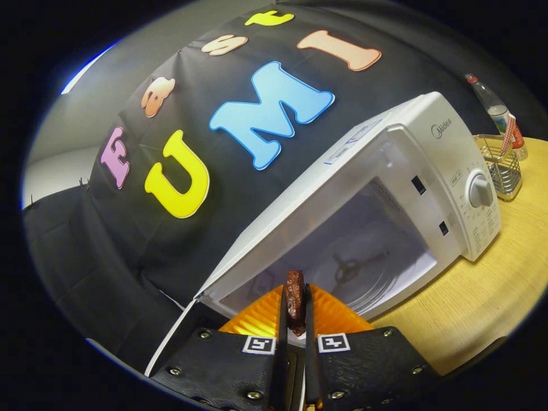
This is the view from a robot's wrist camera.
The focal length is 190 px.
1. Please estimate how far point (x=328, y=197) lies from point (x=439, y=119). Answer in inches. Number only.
4.6
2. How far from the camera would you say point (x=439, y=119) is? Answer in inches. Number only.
3.1
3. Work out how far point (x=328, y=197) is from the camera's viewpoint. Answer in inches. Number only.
5.3
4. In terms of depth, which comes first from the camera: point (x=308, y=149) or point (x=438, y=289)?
point (x=438, y=289)
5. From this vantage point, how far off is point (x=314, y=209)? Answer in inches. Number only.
5.4
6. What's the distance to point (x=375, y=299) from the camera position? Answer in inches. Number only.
8.1
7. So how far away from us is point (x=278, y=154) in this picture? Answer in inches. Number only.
20.9
